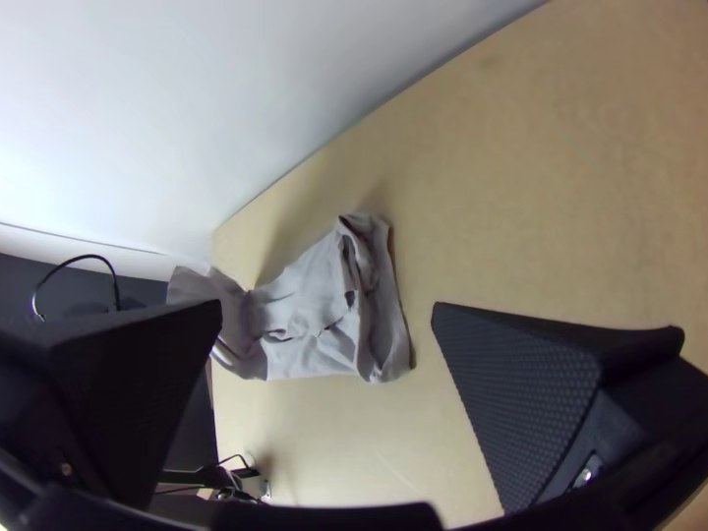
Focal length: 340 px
Q: Camera-to-point at 278,111 range? No need to be exact.
A: Around 51 centimetres.
Q: Is the point at 554,251 farther from the camera than the point at 399,135, or is it the other way around?
A: The point at 399,135.
Q: Less than 16 centimetres between the lens and the point at 400,358? True or false?
A: False.
Q: Of the point at 153,460 and the point at 408,383, is the latter farther from the camera? True or false?
A: True.
Q: What's the range from the camera to the point at 270,38? No need to be exact.
A: Around 36 centimetres.
